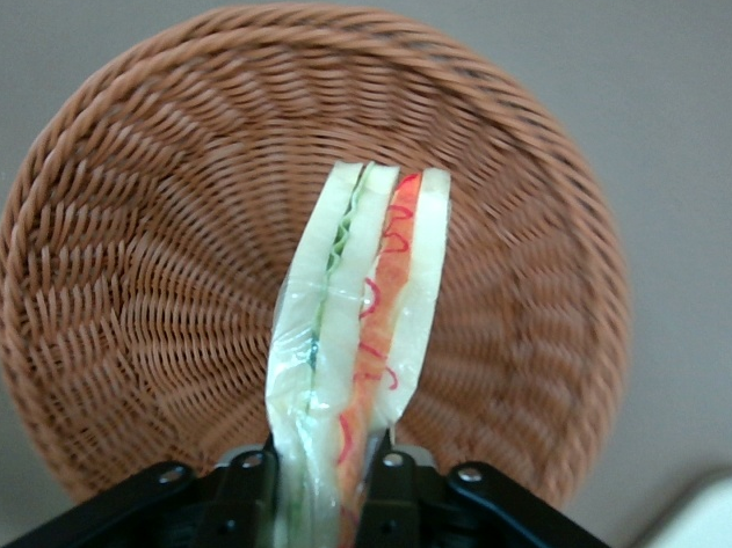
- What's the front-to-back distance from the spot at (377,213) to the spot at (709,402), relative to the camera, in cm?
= 11.0
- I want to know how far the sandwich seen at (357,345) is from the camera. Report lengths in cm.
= 13.9
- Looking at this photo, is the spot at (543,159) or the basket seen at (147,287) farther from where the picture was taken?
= basket seen at (147,287)
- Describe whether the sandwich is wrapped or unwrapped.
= The sandwich is wrapped in clear plastic.
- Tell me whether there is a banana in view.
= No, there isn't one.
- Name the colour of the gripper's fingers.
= The gripper's fingers are black.
